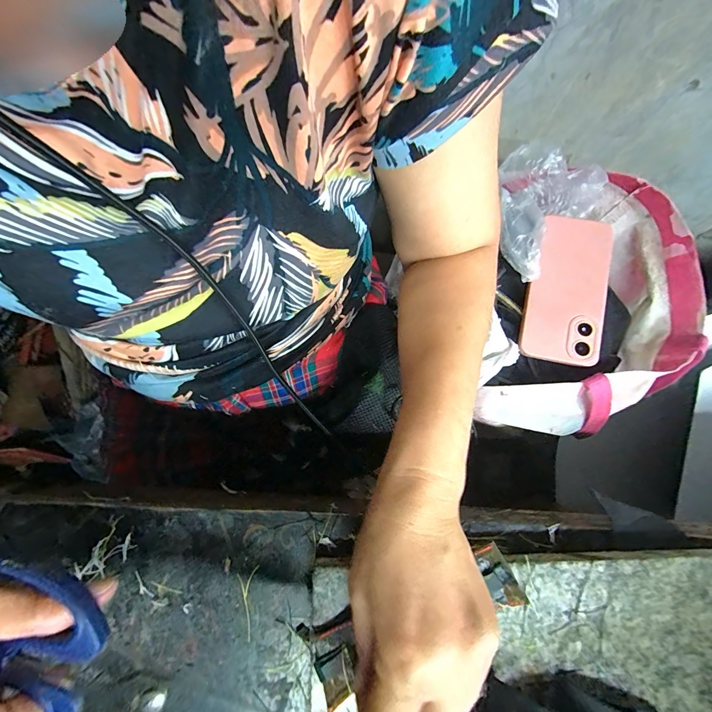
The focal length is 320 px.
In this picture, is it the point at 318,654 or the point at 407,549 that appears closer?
the point at 407,549

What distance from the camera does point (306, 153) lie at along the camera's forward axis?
0.163 meters

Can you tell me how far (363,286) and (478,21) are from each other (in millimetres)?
231

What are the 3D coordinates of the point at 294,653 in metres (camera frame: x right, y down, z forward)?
(-0.040, 0.196, 0.211)

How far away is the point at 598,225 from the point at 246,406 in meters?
0.441

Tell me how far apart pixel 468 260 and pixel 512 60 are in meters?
0.122

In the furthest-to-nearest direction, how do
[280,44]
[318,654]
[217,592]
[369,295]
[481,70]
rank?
[369,295], [217,592], [318,654], [481,70], [280,44]

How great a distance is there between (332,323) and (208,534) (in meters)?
0.213

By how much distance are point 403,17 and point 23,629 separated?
0.996ft

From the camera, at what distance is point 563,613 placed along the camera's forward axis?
21.1 centimetres

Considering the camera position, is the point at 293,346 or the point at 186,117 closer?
the point at 186,117

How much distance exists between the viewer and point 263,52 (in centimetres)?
13.5

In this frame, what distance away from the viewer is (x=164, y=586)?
0.214 metres

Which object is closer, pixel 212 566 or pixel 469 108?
pixel 469 108

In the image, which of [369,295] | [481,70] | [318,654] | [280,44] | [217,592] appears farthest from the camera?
[369,295]

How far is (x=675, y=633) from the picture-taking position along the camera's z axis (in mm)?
213

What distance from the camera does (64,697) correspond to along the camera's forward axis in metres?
0.144

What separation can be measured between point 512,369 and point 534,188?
0.228 m

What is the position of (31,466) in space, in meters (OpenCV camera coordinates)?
(-0.736, 0.251, 0.729)

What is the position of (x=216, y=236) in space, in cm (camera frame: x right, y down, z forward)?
(-9.0, -7.7, 20.8)

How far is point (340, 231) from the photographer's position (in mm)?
222

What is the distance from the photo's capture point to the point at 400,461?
19.3 cm

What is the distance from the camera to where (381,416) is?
0.344 m
